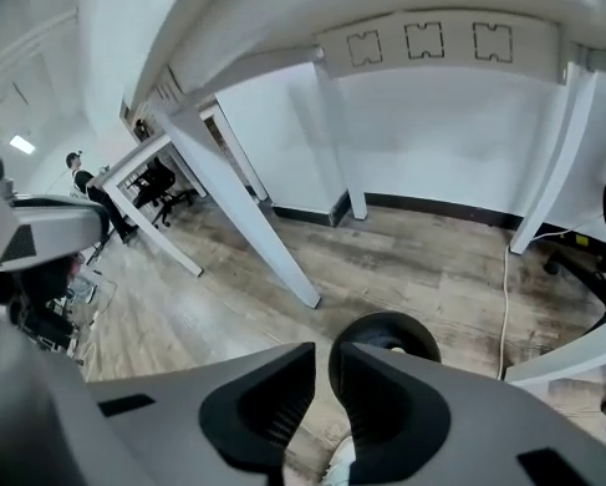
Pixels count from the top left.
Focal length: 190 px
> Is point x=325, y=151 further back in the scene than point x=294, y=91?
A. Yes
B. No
A. Yes
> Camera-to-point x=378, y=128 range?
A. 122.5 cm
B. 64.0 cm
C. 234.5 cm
B. 64.0 cm
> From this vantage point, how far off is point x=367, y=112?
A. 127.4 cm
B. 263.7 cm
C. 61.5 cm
C. 61.5 cm
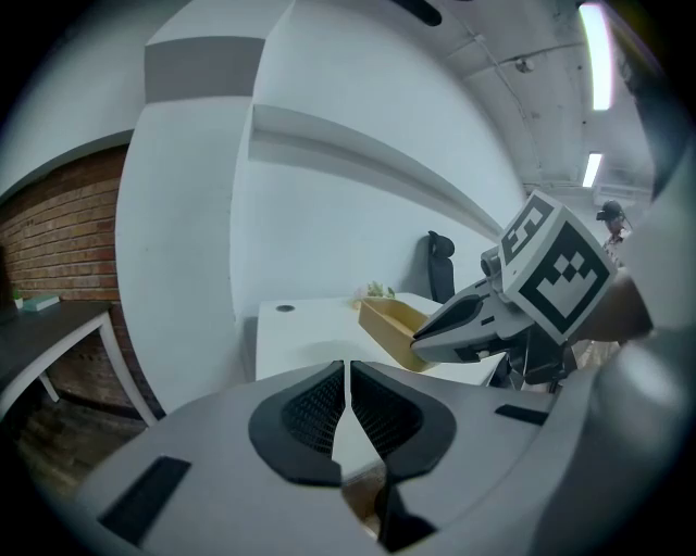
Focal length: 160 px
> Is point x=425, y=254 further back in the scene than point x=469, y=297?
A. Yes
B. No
A. Yes
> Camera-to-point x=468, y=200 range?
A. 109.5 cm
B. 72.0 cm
A. 109.5 cm
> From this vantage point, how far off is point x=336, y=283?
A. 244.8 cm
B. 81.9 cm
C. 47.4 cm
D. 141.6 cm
B. 81.9 cm
